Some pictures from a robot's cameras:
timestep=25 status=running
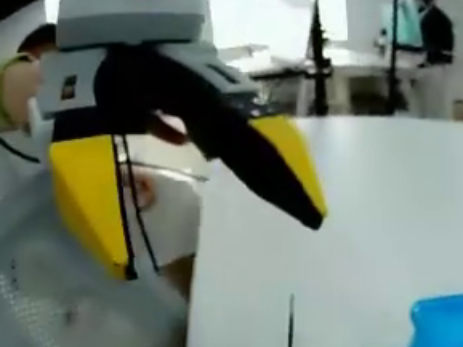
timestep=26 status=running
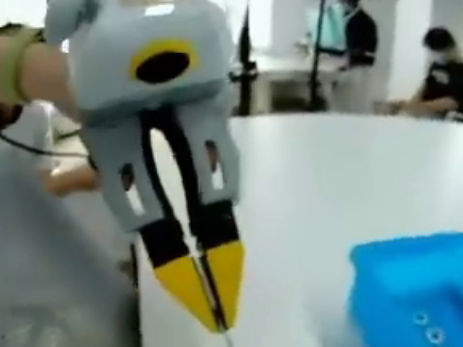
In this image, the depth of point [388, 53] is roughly 3.700 m.
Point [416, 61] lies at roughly 3.192 m from the camera.
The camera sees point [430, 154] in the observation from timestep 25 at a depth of 0.509 m.
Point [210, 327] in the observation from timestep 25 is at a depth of 0.237 m.
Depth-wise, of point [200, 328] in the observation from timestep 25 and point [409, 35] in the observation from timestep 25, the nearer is point [200, 328] in the observation from timestep 25.
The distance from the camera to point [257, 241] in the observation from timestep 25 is 0.331 m.
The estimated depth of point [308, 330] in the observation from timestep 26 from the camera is 0.211 m.
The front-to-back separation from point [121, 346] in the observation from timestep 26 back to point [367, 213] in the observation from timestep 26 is 0.137 m.
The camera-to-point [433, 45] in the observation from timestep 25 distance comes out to 1.633 m.
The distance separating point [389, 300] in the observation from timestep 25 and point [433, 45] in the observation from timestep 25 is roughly 1.936 m.
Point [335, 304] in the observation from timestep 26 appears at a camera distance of 0.232 m.
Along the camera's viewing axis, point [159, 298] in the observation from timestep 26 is 0.253 m out.
